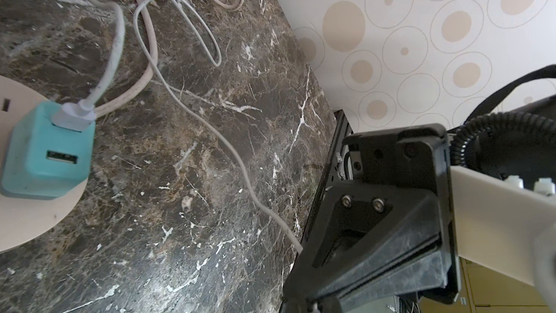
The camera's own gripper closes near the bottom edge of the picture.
* **required end effector move to reach the light teal cube adapter at (46, 152):** left: 13.6 centimetres; up: 3.6 centimetres; forward: 5.5 centimetres
* **gripper advance to level with the round pink power strip at (14, 222):** 5.3 centimetres
* **the round pink power strip at (14, 222) lateral offset from jaws:** left: 17.1 centimetres
